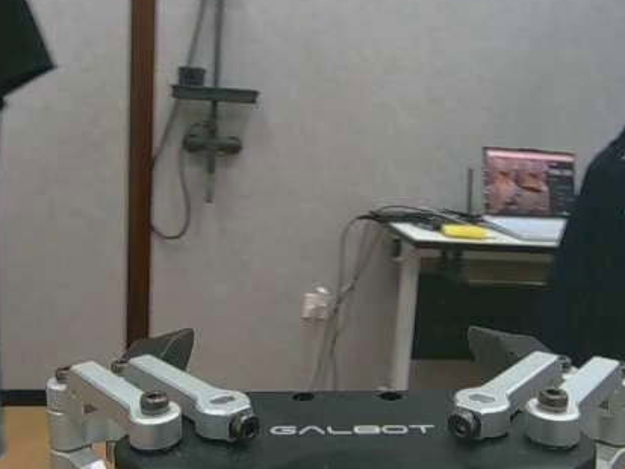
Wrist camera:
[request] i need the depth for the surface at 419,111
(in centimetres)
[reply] 210.2cm
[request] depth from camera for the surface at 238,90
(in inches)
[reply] 73.9in
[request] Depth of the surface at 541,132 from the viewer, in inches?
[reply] 85.9in
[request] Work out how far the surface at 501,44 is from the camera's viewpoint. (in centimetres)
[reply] 209.8cm
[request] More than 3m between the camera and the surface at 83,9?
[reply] no
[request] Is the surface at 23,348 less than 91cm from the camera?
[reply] no
